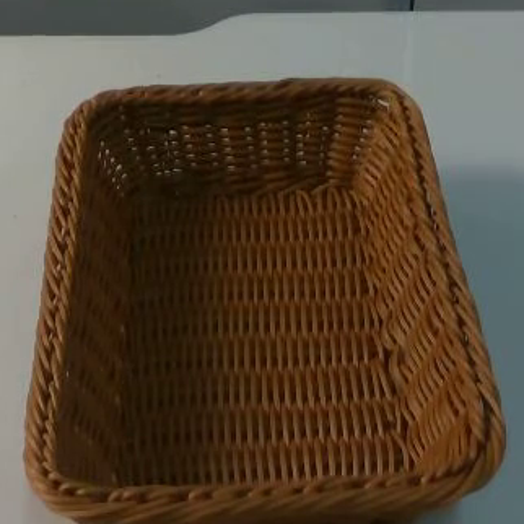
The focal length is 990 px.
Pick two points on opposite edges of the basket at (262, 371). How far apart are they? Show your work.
Real span: about 19.9 cm
Edges: (38, 324), (472, 304)
Apparent span = sqrt((472 - 38)^2 + (324 - 304)^2) = 434 px
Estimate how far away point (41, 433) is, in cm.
41.6
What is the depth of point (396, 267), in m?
0.523
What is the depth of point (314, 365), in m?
0.516
